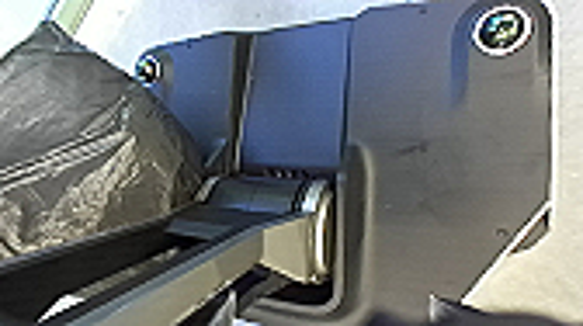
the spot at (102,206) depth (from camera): 30.7 centimetres
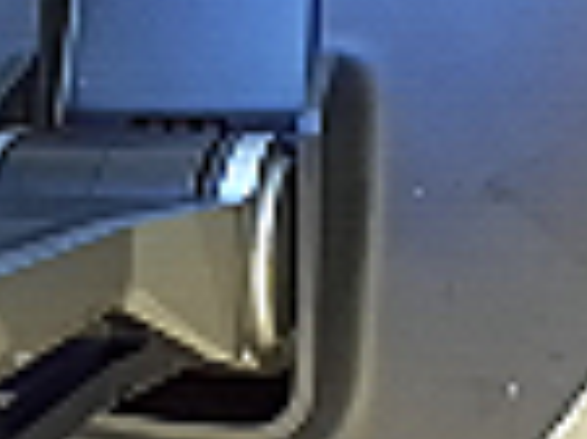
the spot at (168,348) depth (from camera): 31.4 centimetres
